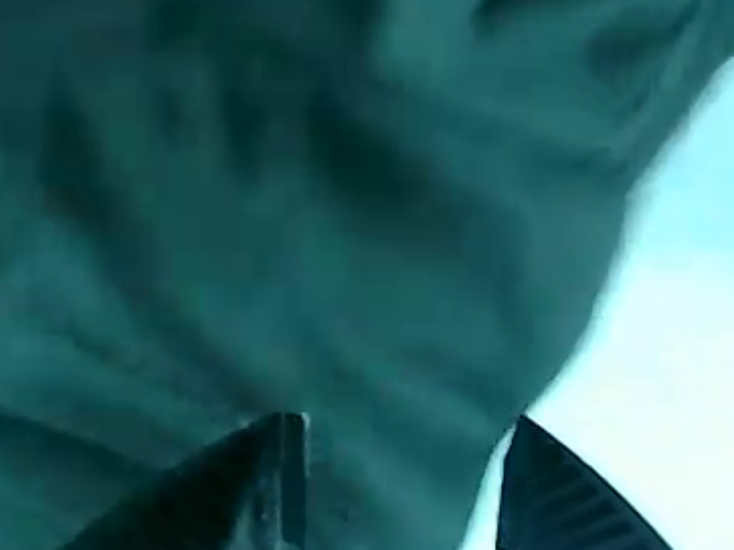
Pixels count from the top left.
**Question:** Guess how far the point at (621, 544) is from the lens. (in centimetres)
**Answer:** Looks like 10.3 centimetres.

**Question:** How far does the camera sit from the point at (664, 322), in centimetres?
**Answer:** I'd estimate 17.7 centimetres.

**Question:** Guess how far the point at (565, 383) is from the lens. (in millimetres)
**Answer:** 179 millimetres, roughly.

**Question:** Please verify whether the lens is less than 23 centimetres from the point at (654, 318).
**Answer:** Yes.

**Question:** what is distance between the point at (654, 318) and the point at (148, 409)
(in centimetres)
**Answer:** Approximately 9.8 centimetres.

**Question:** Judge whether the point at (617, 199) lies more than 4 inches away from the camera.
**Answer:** Yes.

